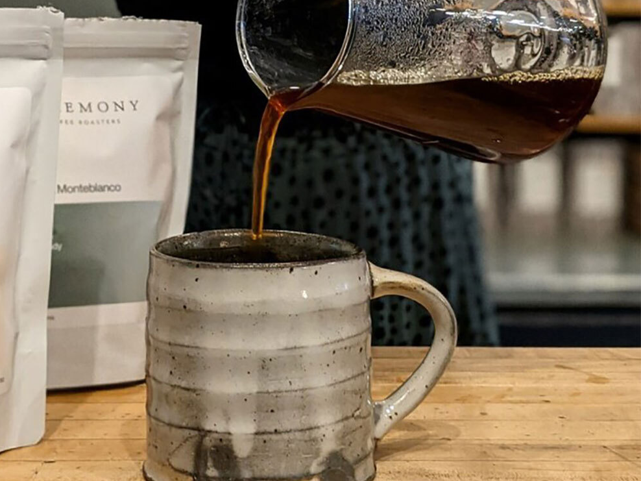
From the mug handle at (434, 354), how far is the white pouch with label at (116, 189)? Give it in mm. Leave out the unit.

197

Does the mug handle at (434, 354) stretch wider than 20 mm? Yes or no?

yes

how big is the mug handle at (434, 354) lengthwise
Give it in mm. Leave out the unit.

69

